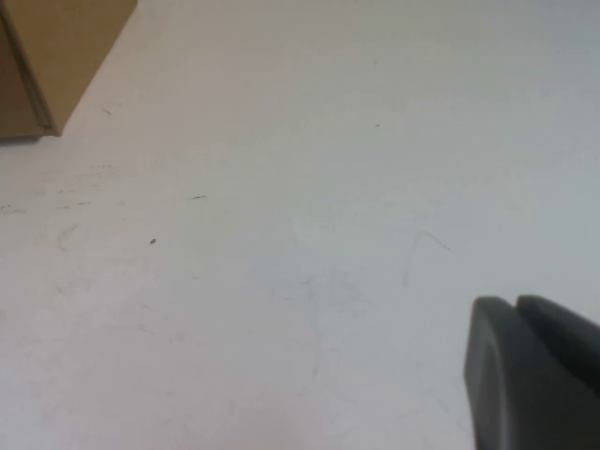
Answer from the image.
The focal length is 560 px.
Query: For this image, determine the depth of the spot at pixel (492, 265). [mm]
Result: 302 mm
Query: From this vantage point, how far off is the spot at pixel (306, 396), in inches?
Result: 9.9 in
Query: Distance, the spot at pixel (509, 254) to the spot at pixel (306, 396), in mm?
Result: 138 mm
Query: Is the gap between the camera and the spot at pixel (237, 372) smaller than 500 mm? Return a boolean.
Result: True
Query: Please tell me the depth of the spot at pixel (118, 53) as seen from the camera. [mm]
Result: 552 mm
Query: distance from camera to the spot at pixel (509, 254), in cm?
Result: 30.7 cm
